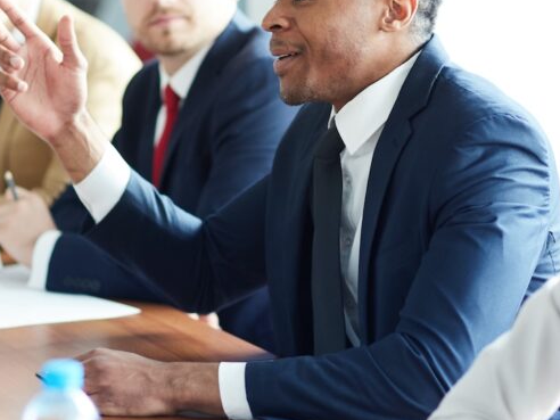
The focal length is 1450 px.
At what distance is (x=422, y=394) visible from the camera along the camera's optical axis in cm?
177

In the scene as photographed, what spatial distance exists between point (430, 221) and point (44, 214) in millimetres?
1042

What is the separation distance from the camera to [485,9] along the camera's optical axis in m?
4.58

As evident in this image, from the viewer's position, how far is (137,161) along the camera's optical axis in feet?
10.4

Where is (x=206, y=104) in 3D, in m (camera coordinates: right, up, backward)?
(-0.15, 0.22, -2.95)

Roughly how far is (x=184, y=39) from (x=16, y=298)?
2.52 feet

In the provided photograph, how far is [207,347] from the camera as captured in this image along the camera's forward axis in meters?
2.20

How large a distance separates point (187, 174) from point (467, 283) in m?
1.23

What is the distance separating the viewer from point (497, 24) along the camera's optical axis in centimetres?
456

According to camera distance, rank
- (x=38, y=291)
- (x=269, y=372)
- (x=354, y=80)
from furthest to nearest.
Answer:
(x=38, y=291) > (x=354, y=80) > (x=269, y=372)

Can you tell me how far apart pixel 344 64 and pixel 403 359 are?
555 mm

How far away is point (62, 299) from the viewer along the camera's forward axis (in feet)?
8.38

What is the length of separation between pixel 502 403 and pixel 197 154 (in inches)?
59.6

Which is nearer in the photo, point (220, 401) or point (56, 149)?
point (220, 401)

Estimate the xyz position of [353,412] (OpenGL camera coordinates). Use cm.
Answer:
(9, -24, -176)

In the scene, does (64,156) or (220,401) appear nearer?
(220,401)

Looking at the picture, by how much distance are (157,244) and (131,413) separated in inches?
25.0

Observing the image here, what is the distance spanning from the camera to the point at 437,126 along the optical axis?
200 cm

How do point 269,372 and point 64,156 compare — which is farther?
point 64,156

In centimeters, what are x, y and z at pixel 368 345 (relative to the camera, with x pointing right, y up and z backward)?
(12, -18, -191)

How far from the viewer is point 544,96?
14.7 ft

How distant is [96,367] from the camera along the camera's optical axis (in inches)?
72.6

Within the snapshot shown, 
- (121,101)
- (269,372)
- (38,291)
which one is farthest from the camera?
(121,101)
